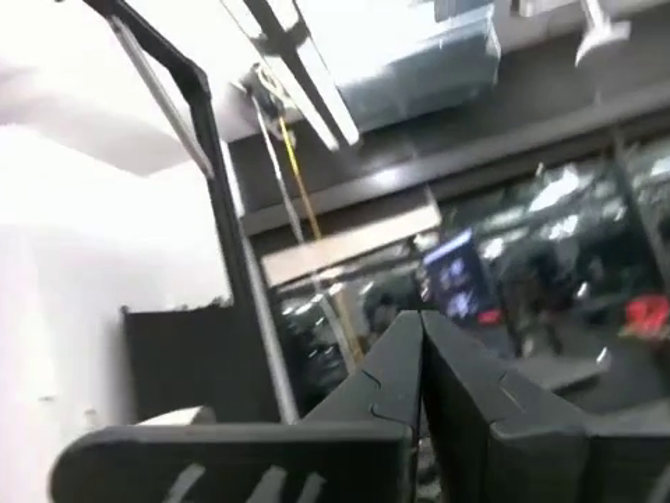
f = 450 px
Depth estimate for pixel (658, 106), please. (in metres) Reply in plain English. That's 3.18 m.
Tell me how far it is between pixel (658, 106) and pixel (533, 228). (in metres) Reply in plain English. About 1.29 m apart.
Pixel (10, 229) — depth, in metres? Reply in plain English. 2.94 m.
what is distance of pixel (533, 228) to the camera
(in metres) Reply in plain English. Pixel (533, 228) sits about 3.61 m away.
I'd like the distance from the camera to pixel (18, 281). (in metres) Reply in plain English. Its depth is about 2.90 m.
